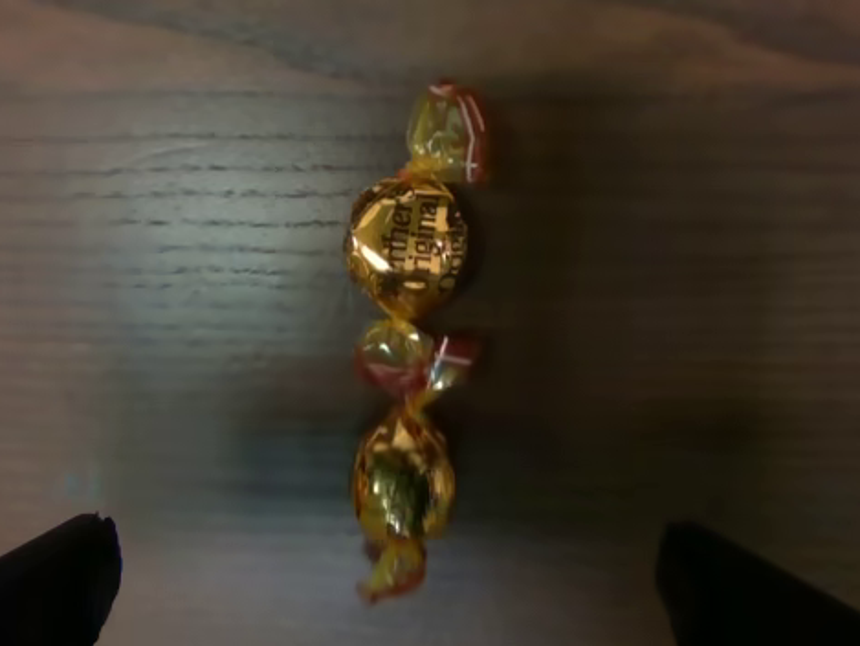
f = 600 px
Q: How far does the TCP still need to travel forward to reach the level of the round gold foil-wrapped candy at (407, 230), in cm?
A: 2.8 centimeters.
